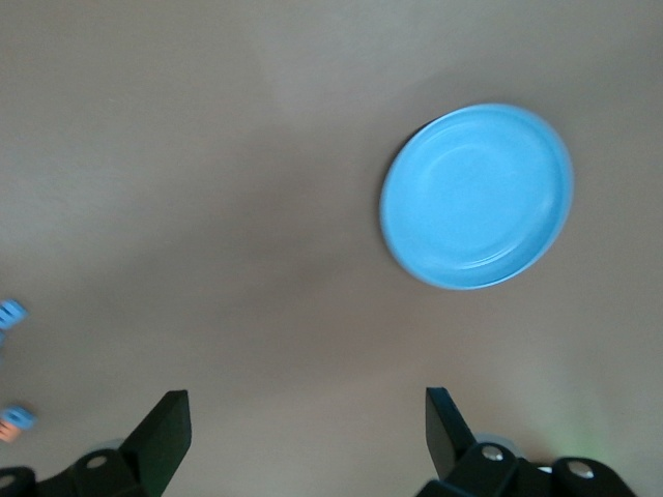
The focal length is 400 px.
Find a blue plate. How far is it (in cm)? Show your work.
Position in the image: (478, 192)
Edge pixels: (381, 196), (571, 196)
Apparent span = 571 − 381 = 190 px
True span ≈ 19.9 cm
Distance = focal length × true span ÷ apparent span = 400 × 19.9 ÷ 190 = 41.9 cm
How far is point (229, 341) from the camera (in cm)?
50.0
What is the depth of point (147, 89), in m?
0.394
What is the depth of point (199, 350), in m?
0.504
